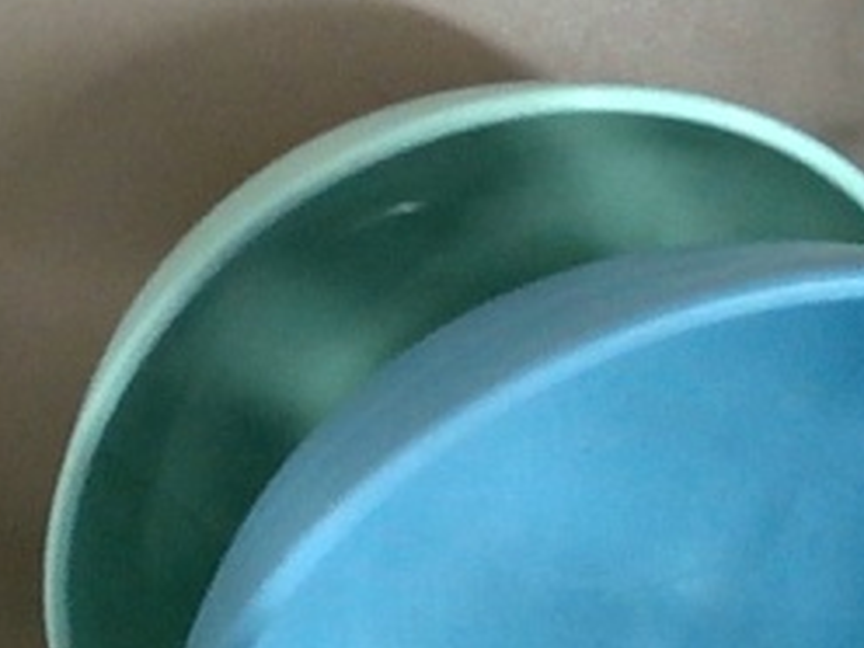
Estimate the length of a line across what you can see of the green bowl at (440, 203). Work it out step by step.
True size ≈ 11.4 cm
Edges: (47, 544), (751, 113)
Apparent size = √((751 − 47)² + (544 − 113)²) = 825 px
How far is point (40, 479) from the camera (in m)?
0.227
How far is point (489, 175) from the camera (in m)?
0.206
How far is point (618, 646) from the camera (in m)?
0.199
